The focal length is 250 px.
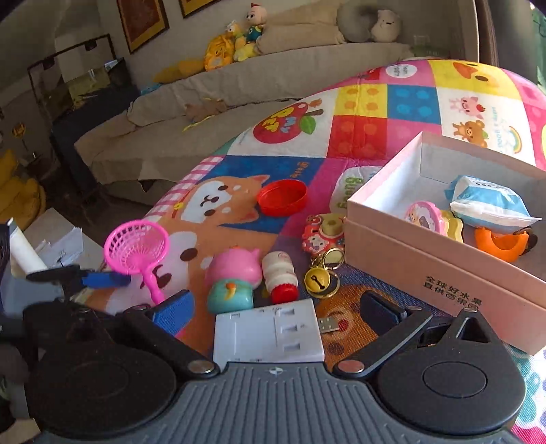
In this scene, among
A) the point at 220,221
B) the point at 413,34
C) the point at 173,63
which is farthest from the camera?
the point at 173,63

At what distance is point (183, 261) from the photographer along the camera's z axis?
0.903 ft

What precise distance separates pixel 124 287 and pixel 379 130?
44.6 centimetres

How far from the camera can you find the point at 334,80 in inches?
40.10

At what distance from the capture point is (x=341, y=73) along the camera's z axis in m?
0.98

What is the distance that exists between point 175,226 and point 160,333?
0.947ft

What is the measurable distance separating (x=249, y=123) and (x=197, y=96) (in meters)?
0.79

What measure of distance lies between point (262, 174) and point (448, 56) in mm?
943

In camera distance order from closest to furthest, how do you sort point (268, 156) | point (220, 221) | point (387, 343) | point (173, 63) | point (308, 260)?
1. point (387, 343)
2. point (308, 260)
3. point (220, 221)
4. point (268, 156)
5. point (173, 63)

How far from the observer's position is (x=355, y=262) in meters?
0.21

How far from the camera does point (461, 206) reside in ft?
0.55

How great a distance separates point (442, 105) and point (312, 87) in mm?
893

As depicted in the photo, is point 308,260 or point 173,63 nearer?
point 308,260

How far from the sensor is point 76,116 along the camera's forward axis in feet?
5.25

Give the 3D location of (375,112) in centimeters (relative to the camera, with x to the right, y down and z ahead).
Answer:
(17.9, -21.1, 39.7)

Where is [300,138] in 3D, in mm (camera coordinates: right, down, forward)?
(44, -166, 437)

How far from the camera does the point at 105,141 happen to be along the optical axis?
174.6 centimetres

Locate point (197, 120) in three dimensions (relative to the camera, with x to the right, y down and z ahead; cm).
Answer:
(-44.8, -62.5, 129.7)

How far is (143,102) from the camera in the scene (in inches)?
70.27

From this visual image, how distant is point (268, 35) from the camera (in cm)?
106.5

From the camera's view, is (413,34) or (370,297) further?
(413,34)

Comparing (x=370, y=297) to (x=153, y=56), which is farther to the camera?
(x=153, y=56)

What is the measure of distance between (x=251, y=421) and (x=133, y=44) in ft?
9.24
